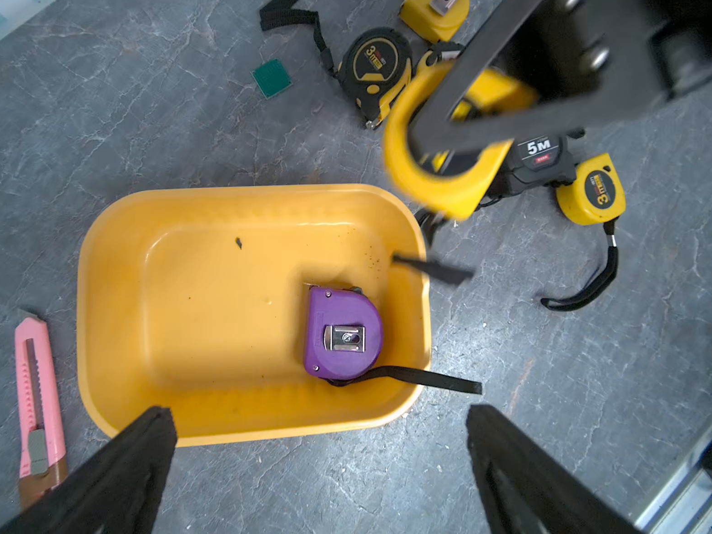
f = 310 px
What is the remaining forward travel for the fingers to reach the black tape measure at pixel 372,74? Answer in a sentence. For the fingertips to be even with the black tape measure at pixel 372,74, the arm must advance 245 mm.
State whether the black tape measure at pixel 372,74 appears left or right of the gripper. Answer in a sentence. To line up with the black tape measure at pixel 372,74, the gripper must shift right.
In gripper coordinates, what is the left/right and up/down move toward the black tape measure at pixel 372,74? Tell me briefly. Shift 53 mm right and 100 mm up.
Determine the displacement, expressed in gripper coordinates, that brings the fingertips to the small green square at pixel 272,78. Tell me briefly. Move 38 mm left, 98 mm up and 268 mm forward.
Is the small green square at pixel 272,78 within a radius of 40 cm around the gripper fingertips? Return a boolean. True
